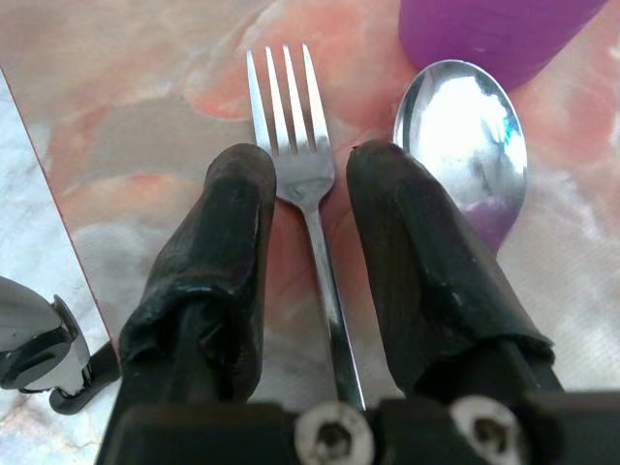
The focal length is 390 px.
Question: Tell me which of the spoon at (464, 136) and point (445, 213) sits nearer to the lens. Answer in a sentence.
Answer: It looks like point (445, 213) is nearer.

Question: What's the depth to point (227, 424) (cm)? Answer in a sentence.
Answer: The depth is 5.3 cm.

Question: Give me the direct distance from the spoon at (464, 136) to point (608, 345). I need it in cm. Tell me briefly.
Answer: Estimated: 6.6 cm.

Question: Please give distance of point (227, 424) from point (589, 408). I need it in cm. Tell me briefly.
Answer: 5.1 cm

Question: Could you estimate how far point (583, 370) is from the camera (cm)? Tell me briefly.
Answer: 9.7 cm, roughly.

